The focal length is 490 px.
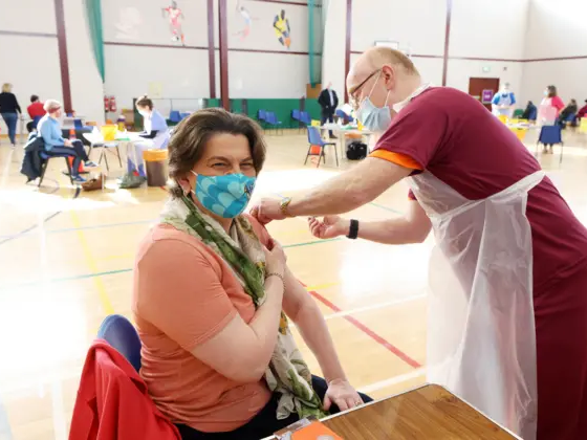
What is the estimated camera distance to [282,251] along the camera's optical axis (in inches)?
58.3

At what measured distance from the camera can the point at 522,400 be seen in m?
1.63

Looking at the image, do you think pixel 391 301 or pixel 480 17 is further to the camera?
pixel 480 17

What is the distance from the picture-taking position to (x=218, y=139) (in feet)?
4.57

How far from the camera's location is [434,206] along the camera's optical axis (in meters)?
1.68

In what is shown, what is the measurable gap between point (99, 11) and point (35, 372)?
14.7 meters

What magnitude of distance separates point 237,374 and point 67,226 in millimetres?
5166

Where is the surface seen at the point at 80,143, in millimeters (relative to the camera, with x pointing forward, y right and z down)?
(8447, -3598, -1301)

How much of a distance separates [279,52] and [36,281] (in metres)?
15.2

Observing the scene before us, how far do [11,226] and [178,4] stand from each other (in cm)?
1252

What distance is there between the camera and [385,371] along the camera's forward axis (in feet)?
9.08

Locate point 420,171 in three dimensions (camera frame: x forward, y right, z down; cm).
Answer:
(144, 37, -14)

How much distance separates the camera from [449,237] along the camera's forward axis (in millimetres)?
1691

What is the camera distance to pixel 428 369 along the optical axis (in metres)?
1.92

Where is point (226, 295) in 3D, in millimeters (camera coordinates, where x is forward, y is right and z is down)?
(1217, -163, 186)

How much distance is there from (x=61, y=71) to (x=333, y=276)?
544 inches

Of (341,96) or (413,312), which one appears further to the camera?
(341,96)

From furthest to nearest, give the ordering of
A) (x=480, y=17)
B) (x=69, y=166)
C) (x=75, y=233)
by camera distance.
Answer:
(x=480, y=17) > (x=69, y=166) > (x=75, y=233)

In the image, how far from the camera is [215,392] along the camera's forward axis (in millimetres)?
1278

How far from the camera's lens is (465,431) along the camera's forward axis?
1034 mm

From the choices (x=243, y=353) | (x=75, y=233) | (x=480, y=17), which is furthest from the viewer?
(x=480, y=17)

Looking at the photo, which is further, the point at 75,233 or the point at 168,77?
the point at 168,77

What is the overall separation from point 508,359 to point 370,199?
2.37ft
